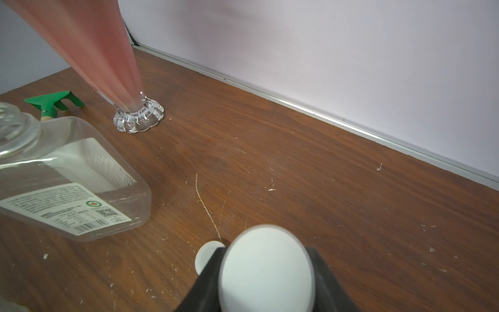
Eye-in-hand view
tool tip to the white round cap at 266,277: 27 mm
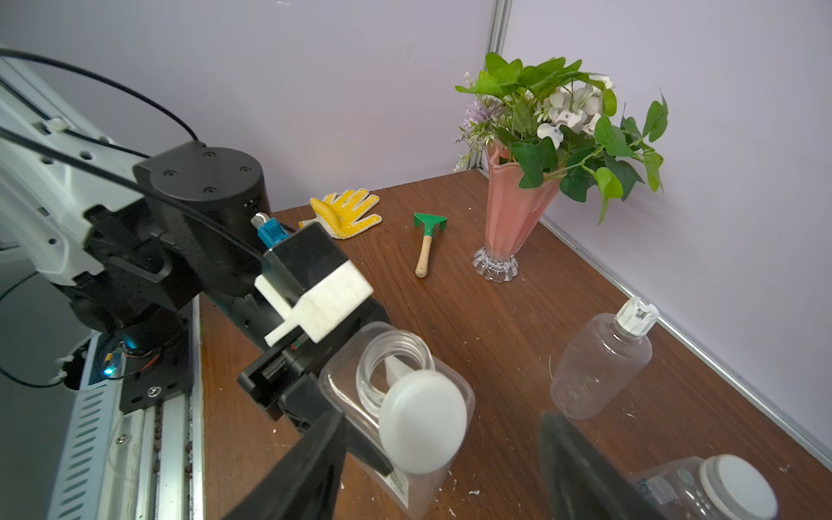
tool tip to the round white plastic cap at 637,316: 308 mm
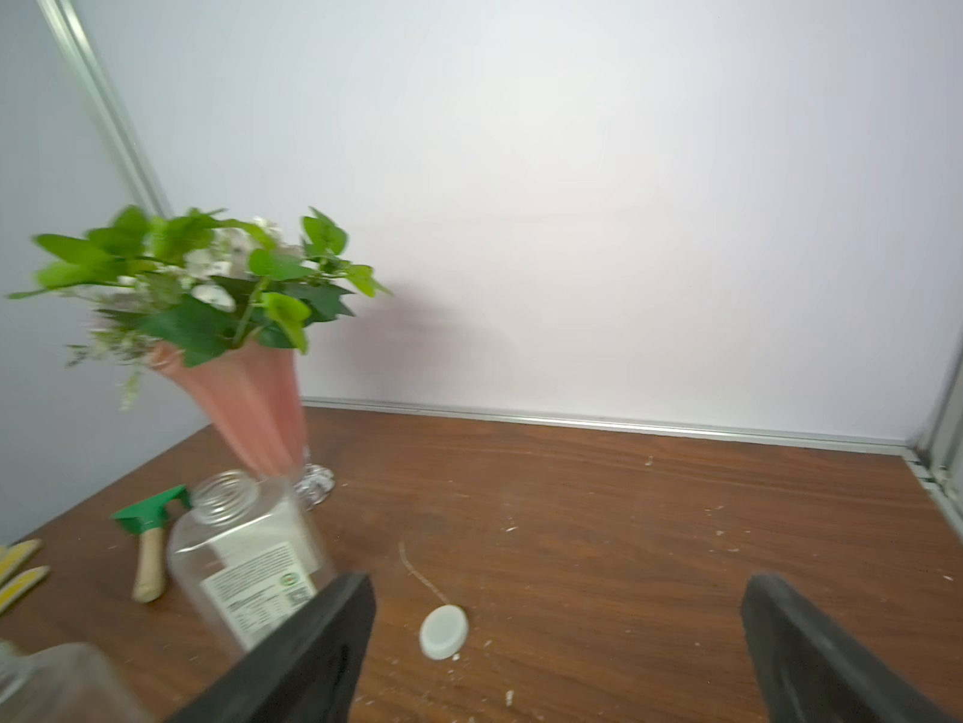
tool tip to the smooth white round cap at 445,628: 336 mm
